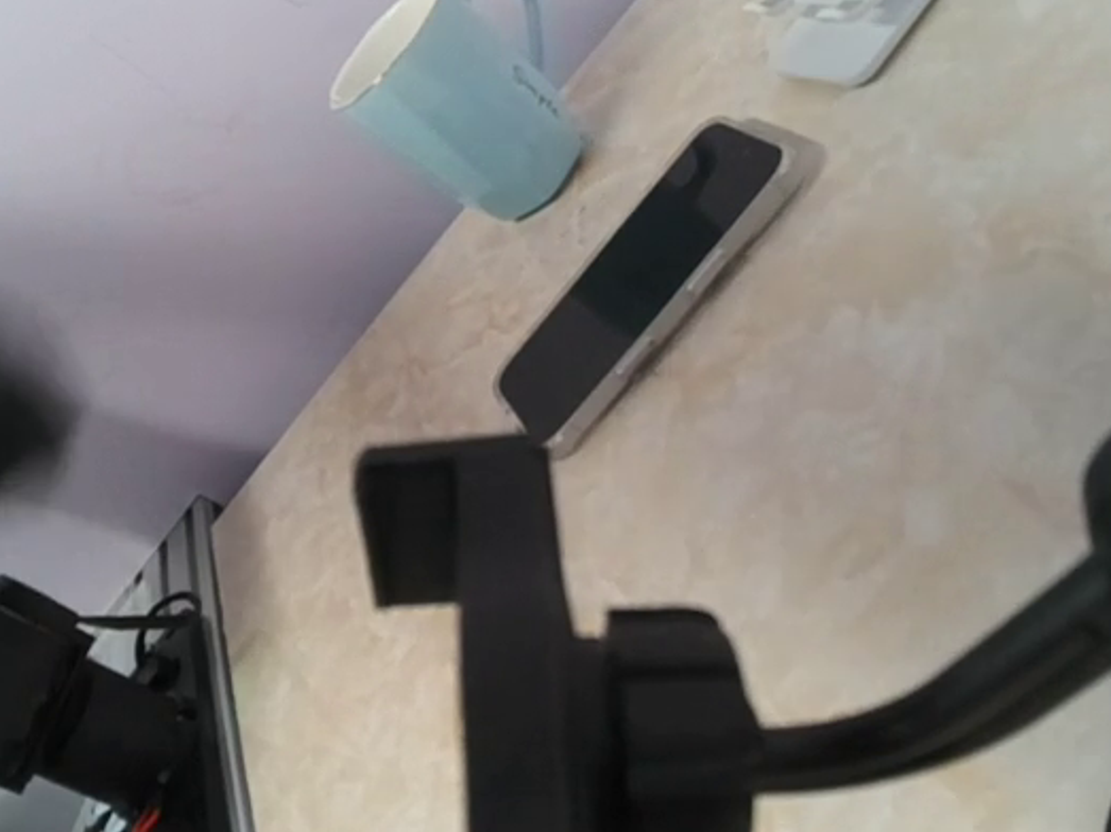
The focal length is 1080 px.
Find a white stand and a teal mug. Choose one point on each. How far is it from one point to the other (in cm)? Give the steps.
White stand: at (857, 11), depth ≈ 38.7 cm
Teal mug: at (436, 88), depth ≈ 48.3 cm
Gap across the image ≈ 16.3 cm
Depth gap = 48.3 − 38.7 = 9.6 cm
Distance = √(gap across the image² + depth gap²) = √(16.3² + 9.6²) = 18.9 cm
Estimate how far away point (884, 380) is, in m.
0.308
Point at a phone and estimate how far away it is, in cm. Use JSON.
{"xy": [740, 170], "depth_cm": 40.1}
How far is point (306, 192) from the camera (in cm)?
64.8
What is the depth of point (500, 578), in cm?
10.7
